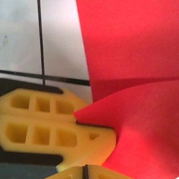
What is the projected distance from the fingertips to the paper seen at (170, 44) along the approach direction? A rough figure will do. About 1 inch.
Follow the gripper's pointing line: does it get within 1 inch of the paper seen at (170, 44)? Yes or no? No.
